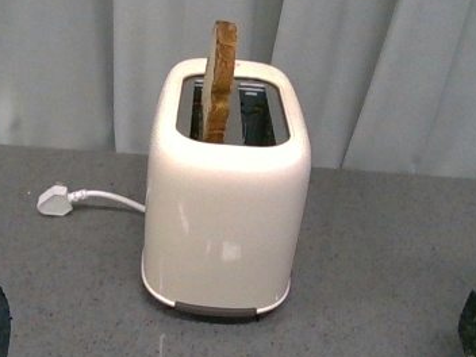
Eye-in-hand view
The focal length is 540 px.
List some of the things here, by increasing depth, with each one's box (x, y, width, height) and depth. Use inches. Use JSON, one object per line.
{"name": "bread slice", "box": [200, 20, 38, 123], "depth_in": 15.4}
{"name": "white toaster", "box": [141, 58, 170, 258], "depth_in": 16.6}

